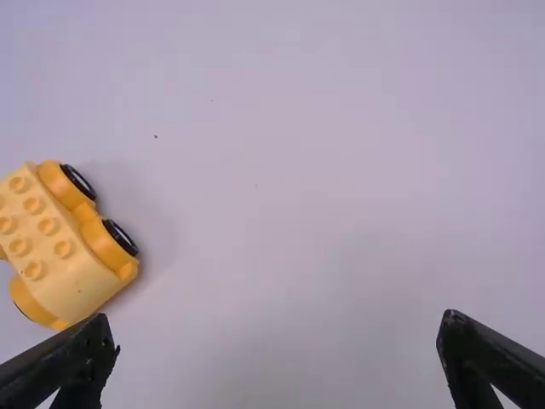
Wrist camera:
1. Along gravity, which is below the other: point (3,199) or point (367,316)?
point (367,316)
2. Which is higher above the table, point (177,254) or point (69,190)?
point (69,190)
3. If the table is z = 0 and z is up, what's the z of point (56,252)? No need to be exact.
4 centimetres
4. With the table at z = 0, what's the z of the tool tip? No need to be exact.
10 centimetres
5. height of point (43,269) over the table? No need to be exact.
4 centimetres
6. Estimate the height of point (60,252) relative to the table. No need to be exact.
4 centimetres
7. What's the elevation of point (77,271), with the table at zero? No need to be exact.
4 centimetres
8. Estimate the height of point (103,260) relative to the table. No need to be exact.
3 centimetres
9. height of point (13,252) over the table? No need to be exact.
4 centimetres
